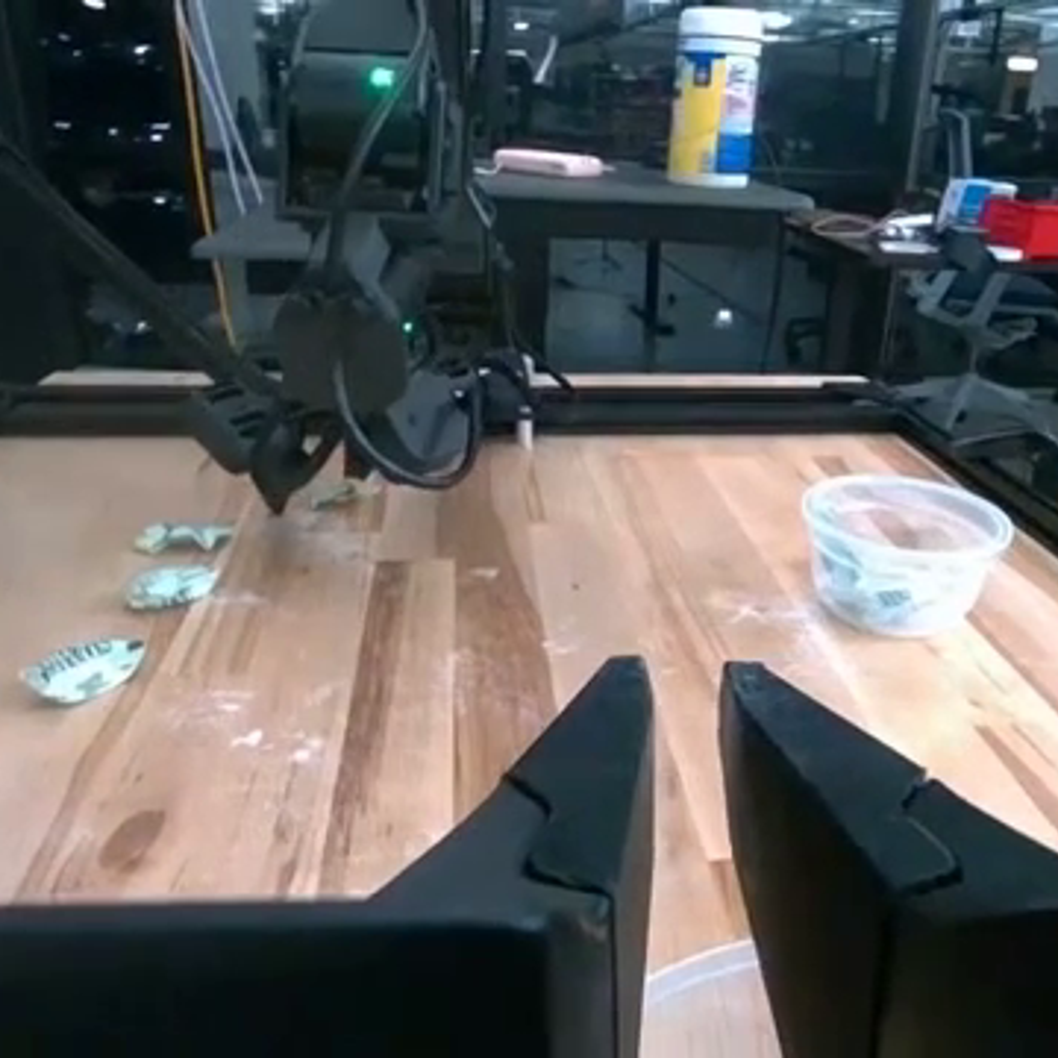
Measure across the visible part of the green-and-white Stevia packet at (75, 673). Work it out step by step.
Actual size ~ 4.8 cm
Opposite edges: (39, 692), (142, 641)
Size in pixels = sqrt((142 - 39)**2 + (692 - 641)**2) = 115 px
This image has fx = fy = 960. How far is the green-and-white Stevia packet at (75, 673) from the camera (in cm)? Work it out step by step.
Depth = focal length * actual size / size in pixels = 960 * 4.8 / 115 = 40.1 cm
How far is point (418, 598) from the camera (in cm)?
50.2
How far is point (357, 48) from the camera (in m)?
0.430
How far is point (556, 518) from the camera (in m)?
0.605
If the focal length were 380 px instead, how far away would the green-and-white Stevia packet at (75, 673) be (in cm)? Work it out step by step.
Depth = focal length * actual size / size in pixels = 380 * 4.8 / 115 = 15.9 cm
